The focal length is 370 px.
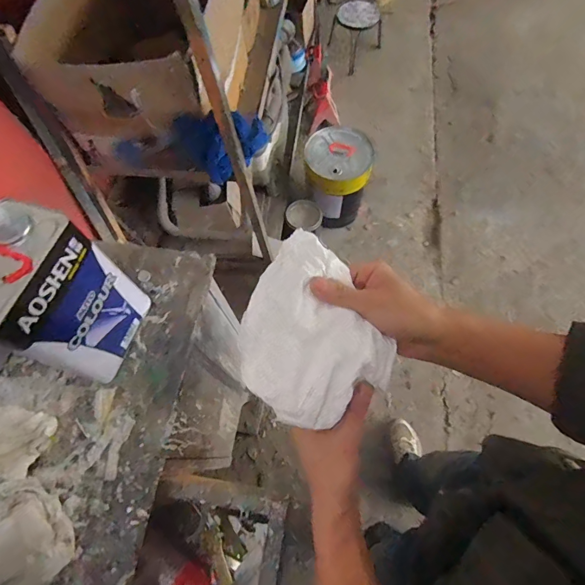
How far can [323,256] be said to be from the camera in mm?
351

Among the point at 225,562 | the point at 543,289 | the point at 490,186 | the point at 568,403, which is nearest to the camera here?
the point at 568,403

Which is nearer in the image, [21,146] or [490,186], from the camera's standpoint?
[21,146]

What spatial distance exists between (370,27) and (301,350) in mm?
2129

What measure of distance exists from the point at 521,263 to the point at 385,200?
2.055ft

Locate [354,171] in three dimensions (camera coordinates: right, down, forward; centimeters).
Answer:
(23.8, -46.2, 141.5)

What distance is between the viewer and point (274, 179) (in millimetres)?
1481

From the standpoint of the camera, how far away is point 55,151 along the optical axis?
0.944 meters

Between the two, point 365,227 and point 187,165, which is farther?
point 365,227

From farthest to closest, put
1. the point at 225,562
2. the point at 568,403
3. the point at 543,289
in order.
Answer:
1. the point at 543,289
2. the point at 225,562
3. the point at 568,403

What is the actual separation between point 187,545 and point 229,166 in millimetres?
815

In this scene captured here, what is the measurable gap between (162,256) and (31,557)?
19.03 inches

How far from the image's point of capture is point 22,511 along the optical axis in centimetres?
52.3

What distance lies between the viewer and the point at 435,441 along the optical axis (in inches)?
52.26

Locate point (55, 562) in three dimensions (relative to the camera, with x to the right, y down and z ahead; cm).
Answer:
(-31.8, 36.2, 49.9)

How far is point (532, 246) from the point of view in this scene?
155.5cm

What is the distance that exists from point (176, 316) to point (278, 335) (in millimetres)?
387

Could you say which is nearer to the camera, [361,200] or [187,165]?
[187,165]

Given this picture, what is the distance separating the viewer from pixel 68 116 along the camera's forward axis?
2.780 feet

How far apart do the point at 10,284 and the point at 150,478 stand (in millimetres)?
350

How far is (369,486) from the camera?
132.2cm

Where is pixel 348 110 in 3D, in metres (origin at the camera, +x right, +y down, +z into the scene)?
(0.284, -0.929, 1.892)

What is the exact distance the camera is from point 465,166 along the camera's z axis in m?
1.728
